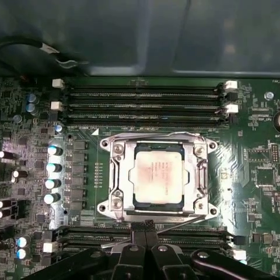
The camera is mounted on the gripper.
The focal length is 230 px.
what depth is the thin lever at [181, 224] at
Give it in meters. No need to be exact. Approx. 0.19 m
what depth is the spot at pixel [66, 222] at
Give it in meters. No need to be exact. Approx. 0.19 m
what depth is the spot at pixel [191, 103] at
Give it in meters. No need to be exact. Approx. 0.21 m
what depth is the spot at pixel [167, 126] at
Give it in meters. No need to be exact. Approx. 0.21 m
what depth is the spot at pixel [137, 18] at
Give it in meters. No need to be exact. Approx. 0.14 m
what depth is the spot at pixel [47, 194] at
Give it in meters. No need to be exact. Approx. 0.19 m
